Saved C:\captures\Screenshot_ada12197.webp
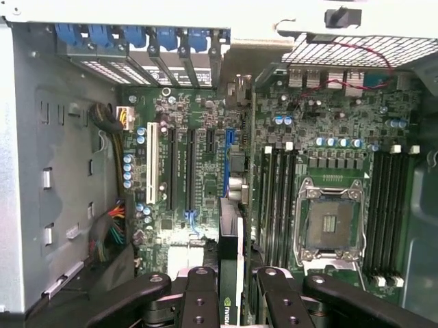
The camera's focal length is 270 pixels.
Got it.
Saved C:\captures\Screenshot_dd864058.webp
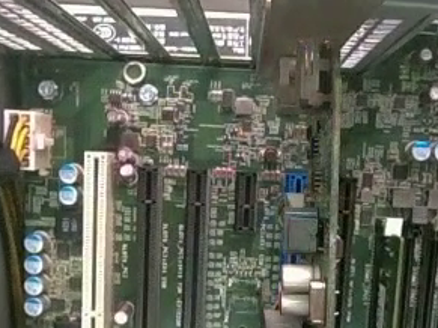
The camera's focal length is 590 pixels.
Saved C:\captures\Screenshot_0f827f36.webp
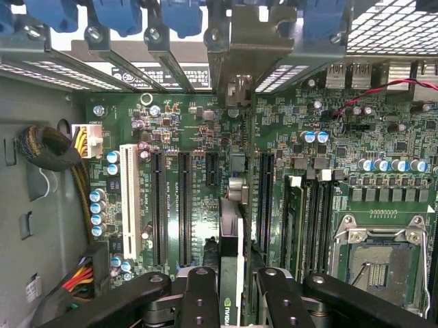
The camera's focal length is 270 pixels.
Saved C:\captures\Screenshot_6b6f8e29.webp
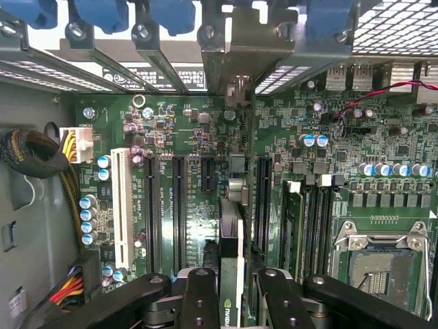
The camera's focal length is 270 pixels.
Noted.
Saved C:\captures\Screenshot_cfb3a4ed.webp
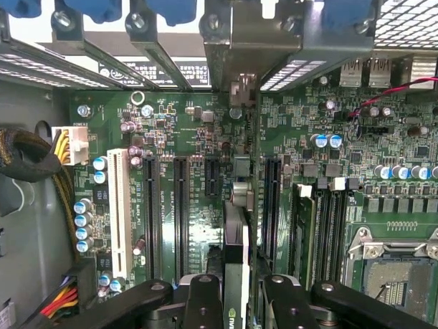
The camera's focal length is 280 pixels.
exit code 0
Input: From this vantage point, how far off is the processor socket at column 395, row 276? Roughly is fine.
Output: 8 inches
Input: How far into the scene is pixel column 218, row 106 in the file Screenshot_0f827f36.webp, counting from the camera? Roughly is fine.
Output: 8 inches
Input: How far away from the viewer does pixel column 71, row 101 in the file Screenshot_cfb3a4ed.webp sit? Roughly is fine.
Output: 7 inches
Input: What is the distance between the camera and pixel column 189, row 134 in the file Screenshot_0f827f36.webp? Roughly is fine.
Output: 8 inches
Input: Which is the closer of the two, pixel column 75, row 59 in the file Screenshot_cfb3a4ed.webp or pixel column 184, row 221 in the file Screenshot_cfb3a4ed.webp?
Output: pixel column 75, row 59 in the file Screenshot_cfb3a4ed.webp
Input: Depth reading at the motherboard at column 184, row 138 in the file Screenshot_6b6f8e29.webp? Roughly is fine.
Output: 8 inches
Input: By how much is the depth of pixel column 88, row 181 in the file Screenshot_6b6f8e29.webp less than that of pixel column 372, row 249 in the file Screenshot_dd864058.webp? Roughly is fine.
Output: 2 inches
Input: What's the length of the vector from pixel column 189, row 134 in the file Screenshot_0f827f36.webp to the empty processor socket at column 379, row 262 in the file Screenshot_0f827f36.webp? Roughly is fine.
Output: 7 inches
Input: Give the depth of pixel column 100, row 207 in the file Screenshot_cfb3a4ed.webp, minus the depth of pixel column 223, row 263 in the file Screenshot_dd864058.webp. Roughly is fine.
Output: -2 inches
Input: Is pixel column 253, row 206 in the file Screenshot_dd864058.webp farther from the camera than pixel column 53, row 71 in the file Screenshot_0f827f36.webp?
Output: yes
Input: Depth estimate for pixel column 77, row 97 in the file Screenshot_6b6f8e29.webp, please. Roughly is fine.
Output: 7 inches
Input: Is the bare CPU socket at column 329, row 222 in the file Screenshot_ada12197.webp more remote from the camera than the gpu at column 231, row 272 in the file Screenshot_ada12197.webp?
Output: yes
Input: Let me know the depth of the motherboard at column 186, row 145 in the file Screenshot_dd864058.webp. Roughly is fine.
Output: 10 inches
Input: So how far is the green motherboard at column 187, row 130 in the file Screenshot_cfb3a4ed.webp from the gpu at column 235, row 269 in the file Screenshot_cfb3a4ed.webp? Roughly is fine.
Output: 4 inches
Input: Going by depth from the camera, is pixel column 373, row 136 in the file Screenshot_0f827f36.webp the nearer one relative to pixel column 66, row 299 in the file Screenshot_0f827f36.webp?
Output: no
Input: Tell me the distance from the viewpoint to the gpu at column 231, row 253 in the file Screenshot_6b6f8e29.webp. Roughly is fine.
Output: 5 inches
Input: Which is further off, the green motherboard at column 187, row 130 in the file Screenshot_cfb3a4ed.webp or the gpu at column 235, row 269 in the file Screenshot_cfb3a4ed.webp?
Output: the green motherboard
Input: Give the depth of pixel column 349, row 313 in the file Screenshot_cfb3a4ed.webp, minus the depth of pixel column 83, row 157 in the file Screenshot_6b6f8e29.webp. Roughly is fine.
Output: -4 inches
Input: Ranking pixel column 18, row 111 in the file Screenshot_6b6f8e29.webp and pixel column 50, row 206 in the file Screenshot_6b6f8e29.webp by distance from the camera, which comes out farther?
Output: pixel column 50, row 206 in the file Screenshot_6b6f8e29.webp
